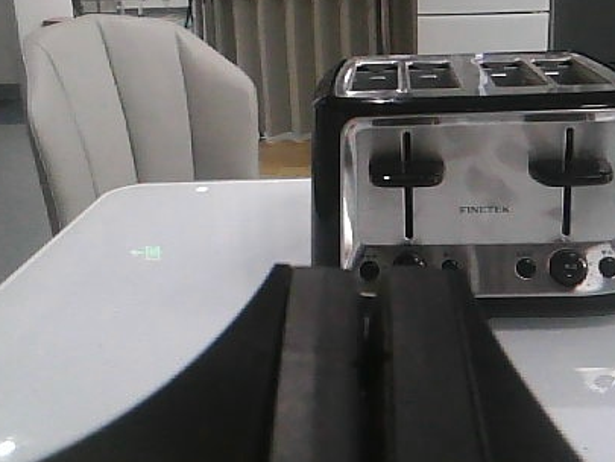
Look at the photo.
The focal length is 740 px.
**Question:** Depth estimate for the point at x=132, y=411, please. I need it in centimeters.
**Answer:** Roughly 8.1 centimeters.

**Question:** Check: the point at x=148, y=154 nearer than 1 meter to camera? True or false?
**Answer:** False.

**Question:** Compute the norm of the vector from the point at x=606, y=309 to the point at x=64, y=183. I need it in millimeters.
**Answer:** About 1117 millimeters, straight-line.

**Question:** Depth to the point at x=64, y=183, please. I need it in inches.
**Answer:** About 56.1 inches.

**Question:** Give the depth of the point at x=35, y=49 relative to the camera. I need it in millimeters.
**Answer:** 1426 millimeters from the camera.

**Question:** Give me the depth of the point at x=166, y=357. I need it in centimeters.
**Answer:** Close to 55.9 centimeters.

